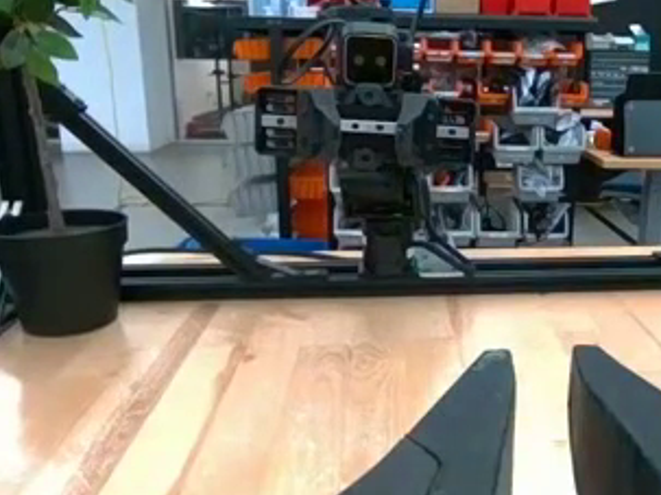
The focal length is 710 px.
**For this image, is the camera closer to the point at (380, 236) or not, when compared with the point at (3, 467)?**
No

**For this image, is the camera closer to the point at (592, 445) or not, when compared with the point at (44, 271)?**
Yes

**Is the camera more than 2 m away from the point at (313, 280)?**
No

**Is the point at (51, 326) nearer than 1.1 m to the camera or not?**
Yes

**What is the depth value of the point at (1, 260)? Give it in m. Tell me briefly.**
Looks like 0.697 m.

**Estimate the real-world distance between the point at (44, 271) and the point at (3, 467). Give it in m. Tell me briefly.**
I'd say 0.238 m.

